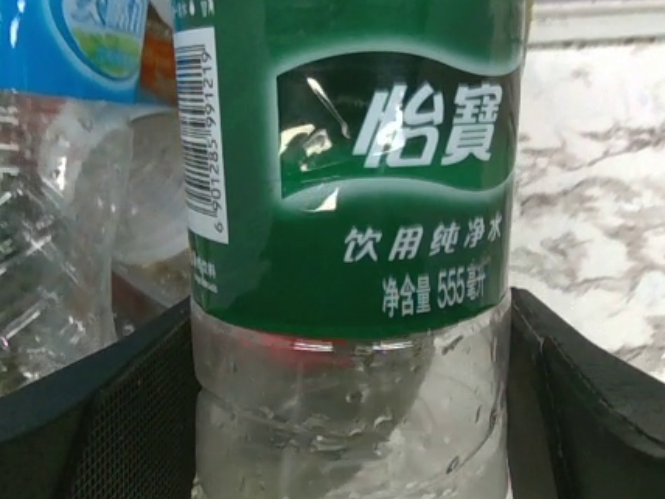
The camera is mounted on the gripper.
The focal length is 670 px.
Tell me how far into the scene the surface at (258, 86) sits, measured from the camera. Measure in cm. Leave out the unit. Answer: 9.6
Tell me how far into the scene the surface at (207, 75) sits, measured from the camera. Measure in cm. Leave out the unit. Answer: 10.0
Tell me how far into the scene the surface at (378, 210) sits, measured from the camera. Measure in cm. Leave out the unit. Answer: 9.8
